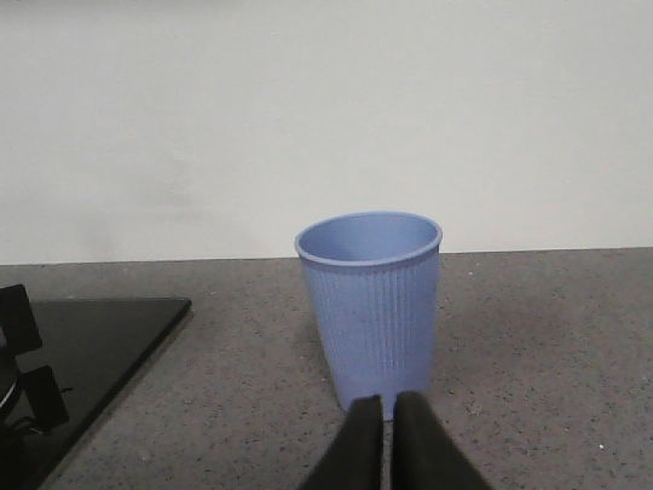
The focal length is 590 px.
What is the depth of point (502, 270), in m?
0.53
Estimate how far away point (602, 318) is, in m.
0.45
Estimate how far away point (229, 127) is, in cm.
54.5
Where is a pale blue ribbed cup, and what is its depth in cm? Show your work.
Position in the image: (370, 309)
Edge pixels: (313, 310), (434, 318)
Apparent span = √((434 − 313)² + (318 − 310)²) = 121 px
Real span ≈ 6.7 cm
Distance = focal length × real span ÷ apparent span = 590 × 6.7 ÷ 121 = 32.7 cm
